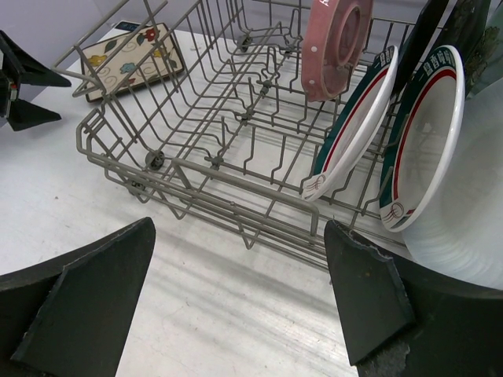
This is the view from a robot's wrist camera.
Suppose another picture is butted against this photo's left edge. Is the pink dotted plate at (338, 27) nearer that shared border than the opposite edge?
No.
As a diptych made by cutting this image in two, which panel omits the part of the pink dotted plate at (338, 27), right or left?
Left.
